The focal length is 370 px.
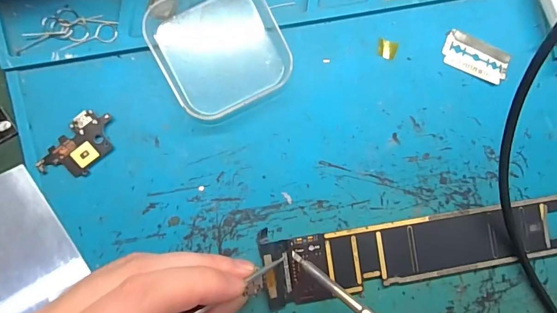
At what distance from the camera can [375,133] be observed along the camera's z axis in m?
0.214

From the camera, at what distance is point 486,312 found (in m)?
0.211

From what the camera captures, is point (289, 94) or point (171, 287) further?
point (289, 94)

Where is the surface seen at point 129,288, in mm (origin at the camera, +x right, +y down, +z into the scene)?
(-55, 49, 139)

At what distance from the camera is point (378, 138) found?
214mm

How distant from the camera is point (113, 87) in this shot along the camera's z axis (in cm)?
20.1

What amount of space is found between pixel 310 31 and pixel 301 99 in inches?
1.57

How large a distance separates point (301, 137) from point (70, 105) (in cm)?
12.2

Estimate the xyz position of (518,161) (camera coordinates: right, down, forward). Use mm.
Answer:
(149, 3, 220)

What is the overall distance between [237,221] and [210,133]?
0.050 metres

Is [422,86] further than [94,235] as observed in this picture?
Yes

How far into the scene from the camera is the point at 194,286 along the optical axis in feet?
0.491

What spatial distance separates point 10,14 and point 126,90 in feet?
0.215

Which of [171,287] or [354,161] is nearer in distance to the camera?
[171,287]

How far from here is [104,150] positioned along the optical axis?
198mm

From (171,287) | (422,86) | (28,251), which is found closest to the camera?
(171,287)

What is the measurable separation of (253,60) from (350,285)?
137 mm

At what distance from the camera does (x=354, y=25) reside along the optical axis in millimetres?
216

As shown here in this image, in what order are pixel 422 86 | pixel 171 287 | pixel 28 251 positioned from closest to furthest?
1. pixel 171 287
2. pixel 28 251
3. pixel 422 86

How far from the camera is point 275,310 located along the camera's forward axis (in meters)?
0.200

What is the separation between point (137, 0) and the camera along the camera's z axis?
0.202 m

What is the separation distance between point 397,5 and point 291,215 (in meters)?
0.137

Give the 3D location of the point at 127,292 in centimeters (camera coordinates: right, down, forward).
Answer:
(-5.5, 5.1, 13.8)
